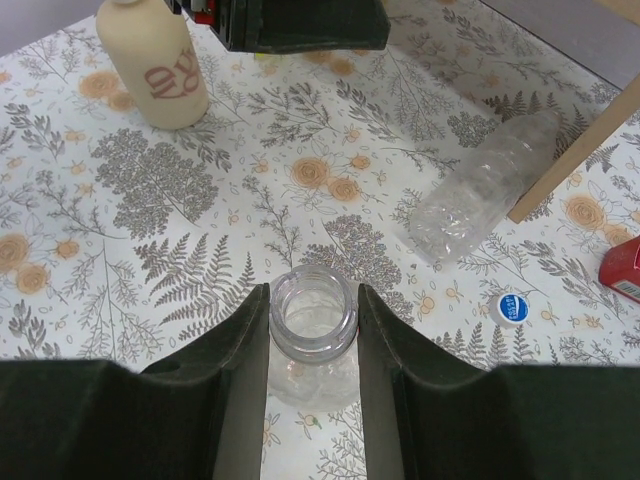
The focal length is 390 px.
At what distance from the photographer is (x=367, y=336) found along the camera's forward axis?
0.377ft

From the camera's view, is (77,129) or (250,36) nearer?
(250,36)

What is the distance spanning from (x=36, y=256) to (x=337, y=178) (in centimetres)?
30.3

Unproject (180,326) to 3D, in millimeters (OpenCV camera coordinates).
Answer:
(-124, 72, 346)

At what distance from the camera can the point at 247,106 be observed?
45.2 centimetres

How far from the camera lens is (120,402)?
0.134 feet

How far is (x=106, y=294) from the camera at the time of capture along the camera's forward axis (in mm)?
357

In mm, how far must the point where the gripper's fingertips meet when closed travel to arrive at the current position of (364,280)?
223

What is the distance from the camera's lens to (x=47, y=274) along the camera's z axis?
0.36 m

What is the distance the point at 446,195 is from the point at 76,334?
1.224ft

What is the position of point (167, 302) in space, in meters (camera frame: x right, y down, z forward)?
(-0.138, 0.053, 0.355)

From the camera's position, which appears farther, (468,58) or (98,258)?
(468,58)

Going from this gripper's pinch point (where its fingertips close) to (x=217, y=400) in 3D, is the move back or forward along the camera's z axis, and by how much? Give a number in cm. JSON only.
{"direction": "back", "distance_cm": 8.4}

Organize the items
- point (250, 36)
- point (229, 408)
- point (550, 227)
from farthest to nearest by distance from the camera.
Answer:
1. point (550, 227)
2. point (250, 36)
3. point (229, 408)

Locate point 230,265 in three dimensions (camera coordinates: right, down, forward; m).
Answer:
(-0.085, 0.020, 0.371)

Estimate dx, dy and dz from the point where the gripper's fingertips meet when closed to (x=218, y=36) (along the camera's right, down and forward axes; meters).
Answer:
(-0.039, -0.101, 0.005)

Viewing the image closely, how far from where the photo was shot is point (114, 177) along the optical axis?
1.342 feet

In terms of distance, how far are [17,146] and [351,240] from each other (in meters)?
0.38

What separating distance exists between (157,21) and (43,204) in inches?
8.45

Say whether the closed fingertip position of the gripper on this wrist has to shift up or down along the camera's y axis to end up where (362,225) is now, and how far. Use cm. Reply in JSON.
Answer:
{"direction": "up", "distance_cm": 3.8}

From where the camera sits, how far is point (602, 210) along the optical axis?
40.5 cm

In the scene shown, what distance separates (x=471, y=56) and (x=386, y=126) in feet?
0.54

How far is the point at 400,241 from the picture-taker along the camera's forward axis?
38.5 cm

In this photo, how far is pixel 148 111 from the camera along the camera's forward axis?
0.41m

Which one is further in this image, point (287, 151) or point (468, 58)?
point (468, 58)

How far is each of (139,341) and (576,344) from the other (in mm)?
386

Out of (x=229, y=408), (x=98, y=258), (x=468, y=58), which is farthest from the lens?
(x=468, y=58)
